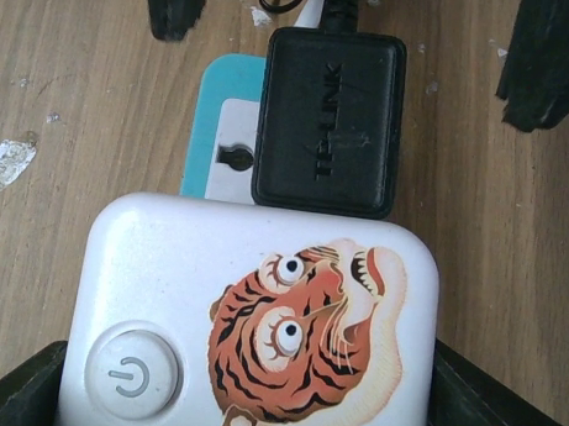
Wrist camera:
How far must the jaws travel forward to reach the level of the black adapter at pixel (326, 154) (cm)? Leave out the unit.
1.1
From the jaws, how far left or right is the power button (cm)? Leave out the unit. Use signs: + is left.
1.6
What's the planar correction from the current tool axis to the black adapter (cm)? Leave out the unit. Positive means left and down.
(-1.6, -4.0)
